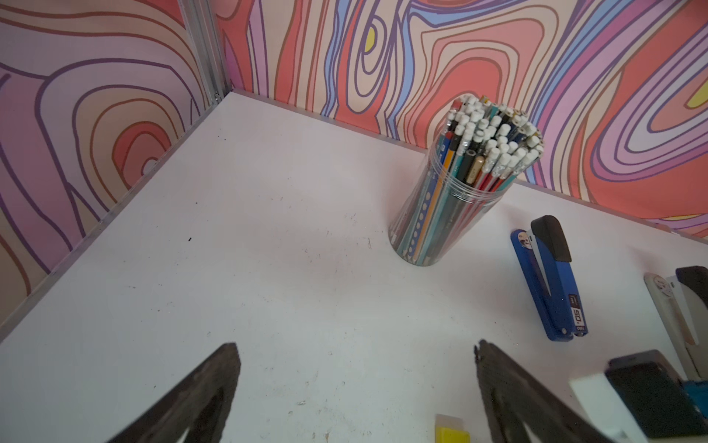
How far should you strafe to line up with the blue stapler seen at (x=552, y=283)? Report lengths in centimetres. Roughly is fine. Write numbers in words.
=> twenty-five centimetres right
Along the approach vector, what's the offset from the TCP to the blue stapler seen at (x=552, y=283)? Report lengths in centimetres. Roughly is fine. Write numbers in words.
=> nineteen centimetres
